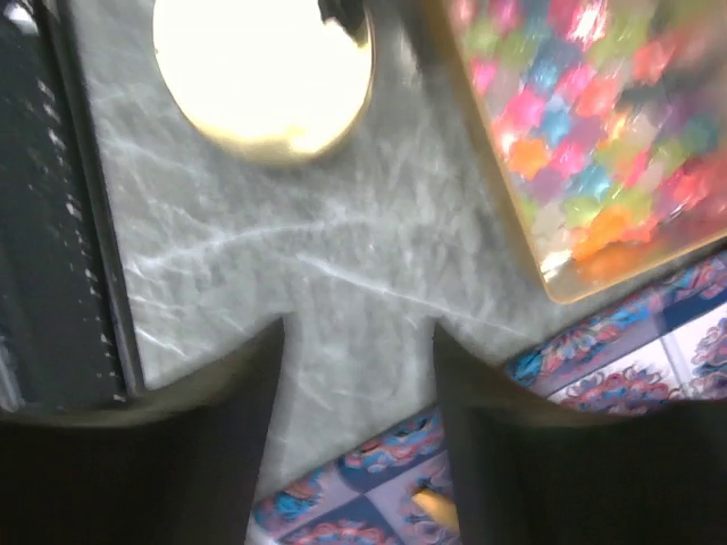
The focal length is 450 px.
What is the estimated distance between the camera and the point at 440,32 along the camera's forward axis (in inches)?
8.24

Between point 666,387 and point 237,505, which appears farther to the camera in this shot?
point 666,387

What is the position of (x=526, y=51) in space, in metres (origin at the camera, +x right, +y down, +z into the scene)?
(0.080, -0.113, 0.229)

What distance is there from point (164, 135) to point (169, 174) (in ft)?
0.068

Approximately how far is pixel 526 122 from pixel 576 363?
0.520ft

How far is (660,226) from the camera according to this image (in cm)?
25.4

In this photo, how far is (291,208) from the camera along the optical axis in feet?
0.842

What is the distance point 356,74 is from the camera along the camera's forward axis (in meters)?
0.173

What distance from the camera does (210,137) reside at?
0.587ft

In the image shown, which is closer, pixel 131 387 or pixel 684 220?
pixel 684 220

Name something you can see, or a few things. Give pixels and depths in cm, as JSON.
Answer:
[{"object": "shallow gold-rimmed tin", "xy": [508, 187], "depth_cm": 21.2}, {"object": "patterned mat", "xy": [636, 352], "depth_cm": 29.8}, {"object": "bead-like jellies", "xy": [568, 125], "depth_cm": 24.2}]

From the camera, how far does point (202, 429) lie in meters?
0.071

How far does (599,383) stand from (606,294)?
0.064 m

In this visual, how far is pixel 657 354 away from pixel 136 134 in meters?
0.351

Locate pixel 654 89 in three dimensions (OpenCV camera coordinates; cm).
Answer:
(15.3, -9.8, 23.9)

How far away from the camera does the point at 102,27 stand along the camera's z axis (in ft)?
0.735

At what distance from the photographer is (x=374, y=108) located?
24.3 centimetres

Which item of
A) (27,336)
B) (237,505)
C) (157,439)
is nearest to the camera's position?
(157,439)
